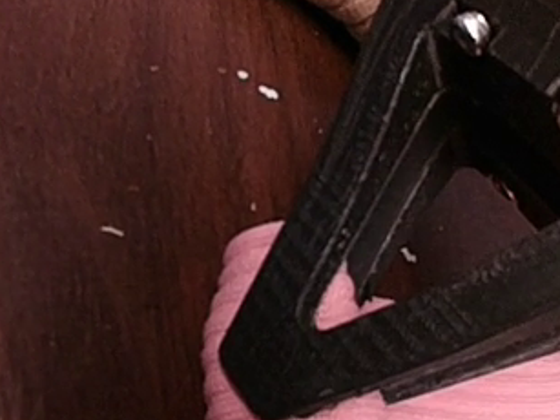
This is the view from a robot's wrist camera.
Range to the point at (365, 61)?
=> approx. 93 mm
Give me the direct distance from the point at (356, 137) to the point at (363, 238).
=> approx. 16 mm
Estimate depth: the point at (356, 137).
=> approx. 92 mm
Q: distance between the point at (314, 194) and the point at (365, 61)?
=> approx. 22 mm
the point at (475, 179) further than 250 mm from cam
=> no
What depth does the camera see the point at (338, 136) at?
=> approx. 94 mm
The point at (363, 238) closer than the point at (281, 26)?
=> yes
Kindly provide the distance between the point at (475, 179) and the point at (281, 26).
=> approx. 68 mm
